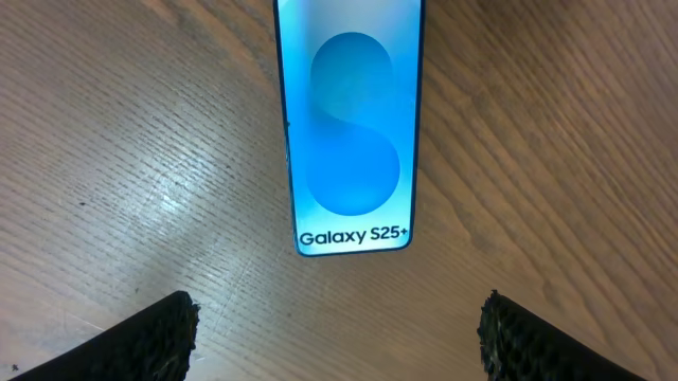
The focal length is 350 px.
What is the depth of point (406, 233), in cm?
21.9
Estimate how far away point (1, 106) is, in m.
0.17
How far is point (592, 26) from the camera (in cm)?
19.5
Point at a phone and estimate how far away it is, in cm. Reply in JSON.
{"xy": [350, 40], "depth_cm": 17.3}
